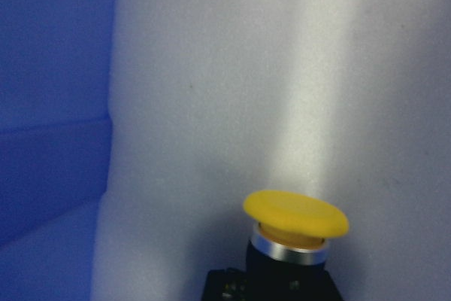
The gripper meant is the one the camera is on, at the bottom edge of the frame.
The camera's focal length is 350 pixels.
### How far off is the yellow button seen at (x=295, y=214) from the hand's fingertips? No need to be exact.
4 cm

